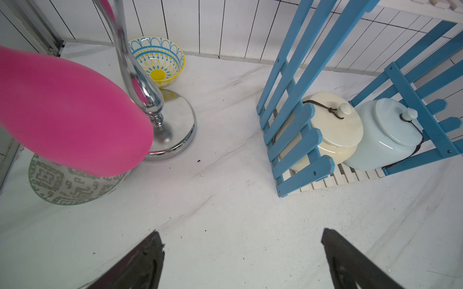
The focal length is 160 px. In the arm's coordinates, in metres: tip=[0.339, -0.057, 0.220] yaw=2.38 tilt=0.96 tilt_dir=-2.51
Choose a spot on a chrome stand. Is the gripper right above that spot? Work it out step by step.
Chrome stand: at (174, 123)
Spot straight below the gripper: (210, 235)
Gap right in the image ≈ -0.084 m
Gap up in the image ≈ 0.180 m
Image right, in the arm's axes = (cos(yaw), sin(yaw)) = (cos(2.38), sin(2.38)) = (-0.724, 0.690)
Image up, in the arm's axes = (-sin(yaw), cos(yaw)) = (-0.690, -0.724)
Move = gap right · image right + gap up · image up = -0.084 · (-0.724, 0.690) + 0.180 · (-0.690, -0.724) = (-0.063, -0.188) m
Target = tip + move = (0.339, -0.057) + (-0.063, -0.188) = (0.276, -0.245) m
Distance to move = √((-0.063)² + (-0.188)²) = 0.198 m
Lined up (within 0.02 m)? 0.198 ≥ 0.02, so no
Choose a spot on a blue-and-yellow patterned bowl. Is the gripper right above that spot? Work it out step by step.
Blue-and-yellow patterned bowl: at (160, 56)
Spot straight below the gripper: (210, 235)
Gap right in the image ≈ -0.141 m
Gap up in the image ≈ 0.338 m
Image right, in the arm's axes = (cos(yaw), sin(yaw)) = (cos(2.38), sin(2.38)) = (-0.724, 0.690)
Image up, in the arm's axes = (-sin(yaw), cos(yaw)) = (-0.690, -0.724)
Move = gap right · image right + gap up · image up = -0.141 · (-0.724, 0.690) + 0.338 · (-0.690, -0.724) = (-0.131, -0.342) m
Target = tip + move = (0.339, -0.057) + (-0.131, -0.342) = (0.208, -0.399) m
Distance to move = √((-0.131)² + (-0.342)²) = 0.366 m
Lined up (within 0.02 m)? 0.366 ≥ 0.02, so no
